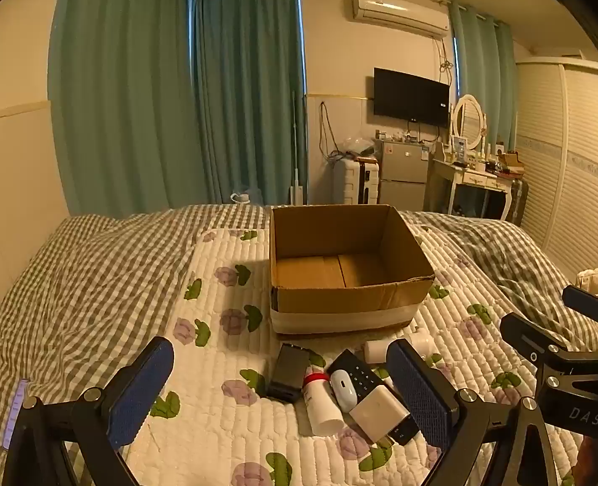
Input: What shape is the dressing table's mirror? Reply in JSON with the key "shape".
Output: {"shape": "oval"}
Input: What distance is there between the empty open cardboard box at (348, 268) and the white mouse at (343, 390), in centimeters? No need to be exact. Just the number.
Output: 25
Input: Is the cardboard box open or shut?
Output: The cardboard box is open.
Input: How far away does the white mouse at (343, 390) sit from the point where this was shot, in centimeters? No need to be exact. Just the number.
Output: 25
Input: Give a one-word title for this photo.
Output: Bedroom
